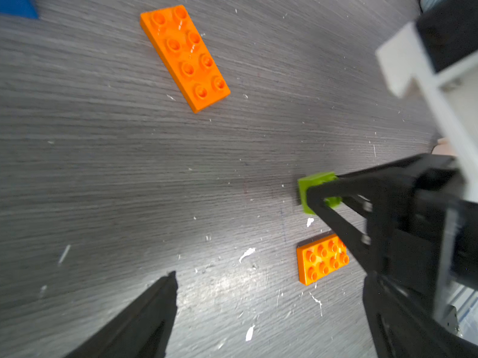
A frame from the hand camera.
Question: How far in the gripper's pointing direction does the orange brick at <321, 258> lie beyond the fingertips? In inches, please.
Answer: 3.3 inches

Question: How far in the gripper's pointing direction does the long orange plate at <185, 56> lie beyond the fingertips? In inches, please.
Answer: 3.8 inches

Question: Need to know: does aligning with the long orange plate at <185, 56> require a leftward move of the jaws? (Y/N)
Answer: Y

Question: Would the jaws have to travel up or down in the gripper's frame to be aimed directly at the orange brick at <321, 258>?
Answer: Down

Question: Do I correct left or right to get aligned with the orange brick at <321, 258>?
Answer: Right

